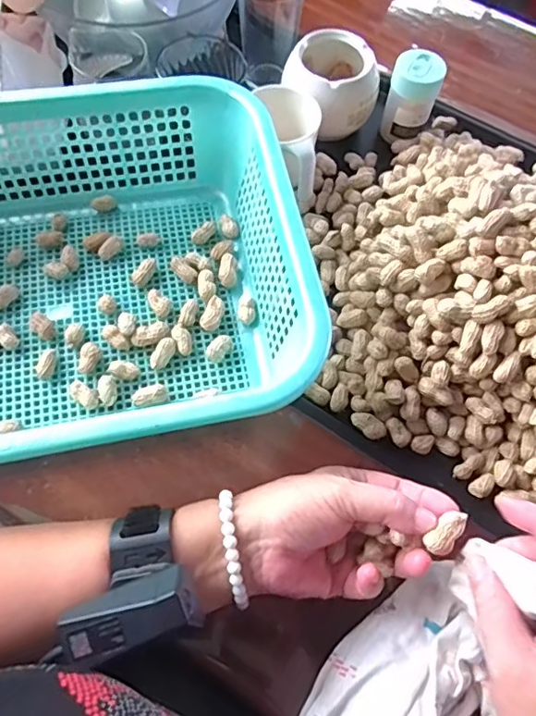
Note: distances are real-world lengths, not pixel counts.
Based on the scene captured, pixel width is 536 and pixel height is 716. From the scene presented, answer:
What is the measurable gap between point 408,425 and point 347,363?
2.86 inches

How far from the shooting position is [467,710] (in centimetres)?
33.2

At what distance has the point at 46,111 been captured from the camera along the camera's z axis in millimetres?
441

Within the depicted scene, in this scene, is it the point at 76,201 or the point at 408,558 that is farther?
the point at 76,201

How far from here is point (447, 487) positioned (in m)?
0.417

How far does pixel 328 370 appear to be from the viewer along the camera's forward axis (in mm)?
447

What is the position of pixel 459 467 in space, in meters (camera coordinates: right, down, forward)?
(0.150, 0.085, 0.421)

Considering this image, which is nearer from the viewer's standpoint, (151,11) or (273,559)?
(273,559)

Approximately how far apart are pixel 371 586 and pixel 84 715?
0.166m

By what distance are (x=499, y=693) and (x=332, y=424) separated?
8.39 inches

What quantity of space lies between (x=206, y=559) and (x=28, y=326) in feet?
0.846

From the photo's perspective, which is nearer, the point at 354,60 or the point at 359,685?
the point at 359,685

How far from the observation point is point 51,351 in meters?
0.433

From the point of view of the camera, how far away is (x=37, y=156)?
0.468 m

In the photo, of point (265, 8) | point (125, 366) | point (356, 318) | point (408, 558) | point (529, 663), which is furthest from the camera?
point (265, 8)

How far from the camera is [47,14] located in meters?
0.529

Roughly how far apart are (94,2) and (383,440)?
1.586 feet

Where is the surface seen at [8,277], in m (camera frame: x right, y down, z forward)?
(-0.223, -0.070, 0.465)

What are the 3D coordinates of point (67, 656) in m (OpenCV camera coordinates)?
(-0.100, 0.149, 0.270)

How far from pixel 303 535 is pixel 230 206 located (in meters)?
0.318

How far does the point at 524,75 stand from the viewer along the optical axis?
65.3 centimetres

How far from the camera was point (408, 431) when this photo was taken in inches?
16.67

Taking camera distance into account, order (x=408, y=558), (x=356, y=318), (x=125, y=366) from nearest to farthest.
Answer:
(x=408, y=558)
(x=125, y=366)
(x=356, y=318)
